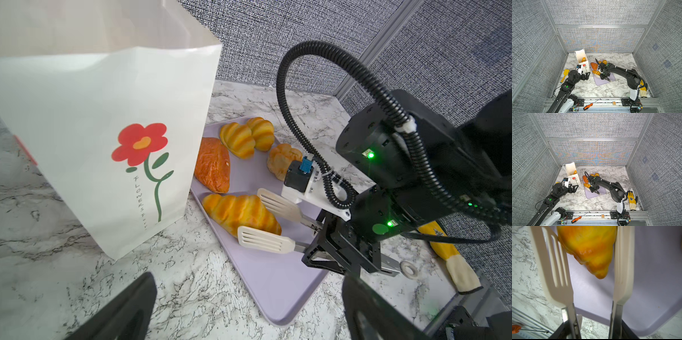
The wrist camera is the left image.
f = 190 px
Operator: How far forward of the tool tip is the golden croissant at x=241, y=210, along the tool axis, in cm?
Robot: 19.0
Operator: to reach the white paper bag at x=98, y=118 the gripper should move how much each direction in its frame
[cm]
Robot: left: 7.6, then up: 6.8, then forward: 4.0
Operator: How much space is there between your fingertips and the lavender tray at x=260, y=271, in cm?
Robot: 25.2
